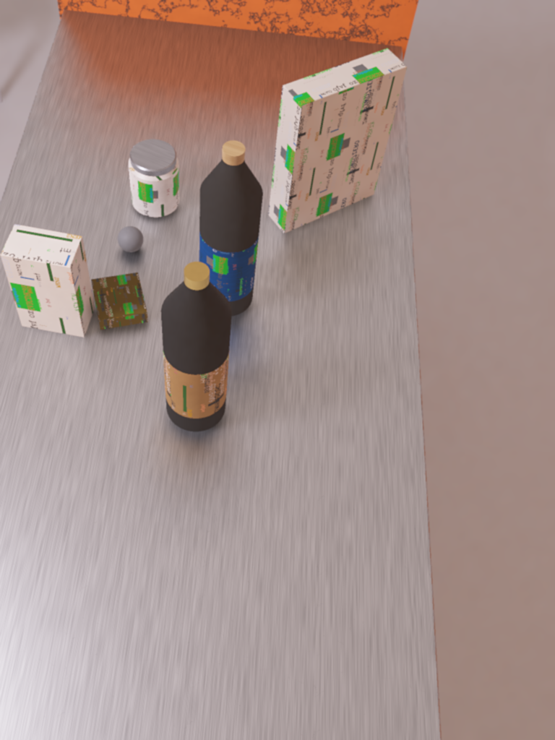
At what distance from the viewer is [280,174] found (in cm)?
131.5

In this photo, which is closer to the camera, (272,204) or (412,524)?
(412,524)

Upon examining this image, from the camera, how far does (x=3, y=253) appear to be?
3.629 feet

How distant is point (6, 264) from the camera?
3.674 ft

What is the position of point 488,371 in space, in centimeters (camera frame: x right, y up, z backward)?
(56.7, -0.5, -215.3)

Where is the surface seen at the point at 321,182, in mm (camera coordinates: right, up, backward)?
(74, 314, -1344)

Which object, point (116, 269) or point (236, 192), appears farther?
point (116, 269)

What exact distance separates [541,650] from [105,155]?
4.515ft

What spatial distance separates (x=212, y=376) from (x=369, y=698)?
44.9 centimetres

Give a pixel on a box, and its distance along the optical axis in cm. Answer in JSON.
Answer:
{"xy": [119, 300], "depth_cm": 125.6}

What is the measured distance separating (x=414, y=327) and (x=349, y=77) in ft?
1.316

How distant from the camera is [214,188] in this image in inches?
42.74

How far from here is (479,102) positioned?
108.84 inches

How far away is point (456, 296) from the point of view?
228.5 centimetres

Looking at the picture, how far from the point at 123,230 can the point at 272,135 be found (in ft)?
1.280

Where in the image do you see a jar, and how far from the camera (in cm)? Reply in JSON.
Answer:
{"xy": [154, 178], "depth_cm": 131.2}

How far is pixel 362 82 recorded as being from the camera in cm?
120.8

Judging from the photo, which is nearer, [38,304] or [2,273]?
[38,304]

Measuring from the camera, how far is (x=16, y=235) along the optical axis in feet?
3.692
